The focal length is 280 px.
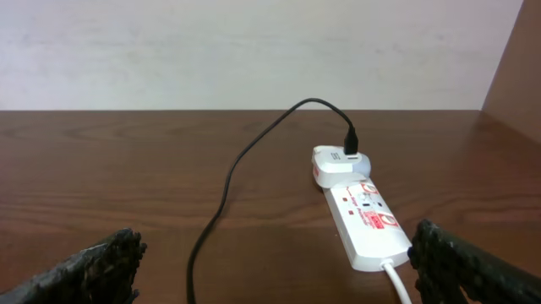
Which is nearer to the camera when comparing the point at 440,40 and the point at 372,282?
the point at 372,282

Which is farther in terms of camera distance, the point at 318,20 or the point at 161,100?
the point at 161,100

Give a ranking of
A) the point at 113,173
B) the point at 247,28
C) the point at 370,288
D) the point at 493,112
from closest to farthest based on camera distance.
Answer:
the point at 370,288, the point at 113,173, the point at 247,28, the point at 493,112

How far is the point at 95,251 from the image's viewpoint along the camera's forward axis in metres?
0.08

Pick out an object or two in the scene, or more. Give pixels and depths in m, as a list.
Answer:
- socket [367,221]: 0.294 m

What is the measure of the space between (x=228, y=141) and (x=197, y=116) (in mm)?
136

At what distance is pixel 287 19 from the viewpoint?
21.10 inches

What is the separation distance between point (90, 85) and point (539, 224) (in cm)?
77.7

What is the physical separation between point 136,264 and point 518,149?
25.05 inches

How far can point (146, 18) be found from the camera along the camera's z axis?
1.692ft

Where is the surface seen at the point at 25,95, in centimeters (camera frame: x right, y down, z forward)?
(-50.9, -11.7, 57.1)

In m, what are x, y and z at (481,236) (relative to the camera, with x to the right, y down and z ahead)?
(0.246, 0.098, 0.312)

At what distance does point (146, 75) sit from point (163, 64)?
45mm

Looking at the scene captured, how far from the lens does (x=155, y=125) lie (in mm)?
541

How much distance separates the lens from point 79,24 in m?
0.51

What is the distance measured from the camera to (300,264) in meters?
0.28

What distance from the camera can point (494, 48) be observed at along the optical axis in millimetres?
594

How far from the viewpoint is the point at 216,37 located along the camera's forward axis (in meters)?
0.54
